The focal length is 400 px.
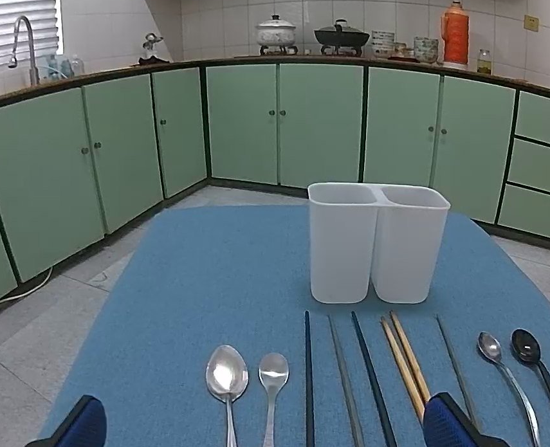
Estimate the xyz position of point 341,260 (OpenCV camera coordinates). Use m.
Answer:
(0.070, 0.038, 0.409)

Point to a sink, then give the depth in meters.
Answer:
[33,74], 1.559 meters

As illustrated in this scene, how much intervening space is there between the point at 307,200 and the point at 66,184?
1234mm

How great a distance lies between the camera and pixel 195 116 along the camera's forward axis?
2177 millimetres

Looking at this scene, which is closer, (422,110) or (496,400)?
(496,400)

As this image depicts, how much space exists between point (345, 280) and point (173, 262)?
236mm

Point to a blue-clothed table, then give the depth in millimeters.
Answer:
[201, 264], 515 millimeters

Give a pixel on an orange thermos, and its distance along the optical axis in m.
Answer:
(455,34), 1.551 m

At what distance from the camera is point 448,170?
69.47 inches

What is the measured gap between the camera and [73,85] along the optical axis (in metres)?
1.368

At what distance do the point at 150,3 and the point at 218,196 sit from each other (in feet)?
4.794

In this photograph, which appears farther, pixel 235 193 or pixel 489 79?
pixel 235 193

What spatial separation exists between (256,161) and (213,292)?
1.825 metres

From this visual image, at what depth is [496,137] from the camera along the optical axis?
62.76 inches

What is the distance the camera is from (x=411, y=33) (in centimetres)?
203.7

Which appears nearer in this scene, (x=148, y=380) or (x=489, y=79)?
(x=148, y=380)

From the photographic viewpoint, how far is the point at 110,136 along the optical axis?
5.292 ft

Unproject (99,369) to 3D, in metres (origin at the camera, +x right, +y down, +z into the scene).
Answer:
(-0.170, 0.136, 0.334)

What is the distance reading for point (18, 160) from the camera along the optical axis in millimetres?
1212

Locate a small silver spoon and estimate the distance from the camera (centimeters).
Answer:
(489, 346), 34.6 centimeters

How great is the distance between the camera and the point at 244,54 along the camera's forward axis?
2.538 metres

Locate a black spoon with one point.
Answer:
(544,379)

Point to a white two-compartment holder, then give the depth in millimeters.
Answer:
[377,241], 409 millimeters
